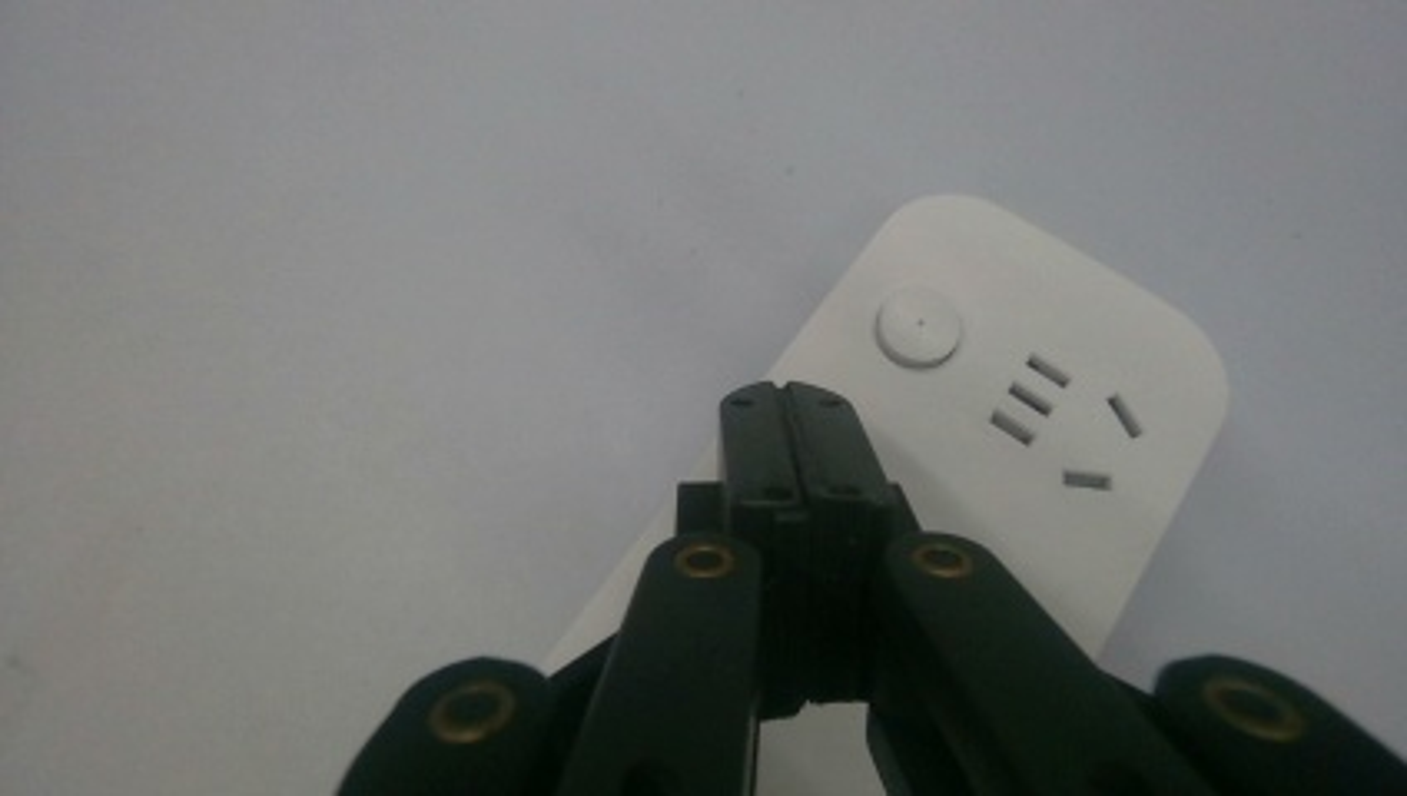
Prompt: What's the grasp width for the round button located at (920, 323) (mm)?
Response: 14 mm

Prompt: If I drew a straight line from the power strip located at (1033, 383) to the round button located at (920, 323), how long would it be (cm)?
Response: 2.1 cm

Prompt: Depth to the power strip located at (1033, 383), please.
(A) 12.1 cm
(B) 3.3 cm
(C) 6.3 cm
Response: (A) 12.1 cm

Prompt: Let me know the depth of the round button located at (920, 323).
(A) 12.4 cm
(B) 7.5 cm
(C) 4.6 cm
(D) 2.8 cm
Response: (A) 12.4 cm

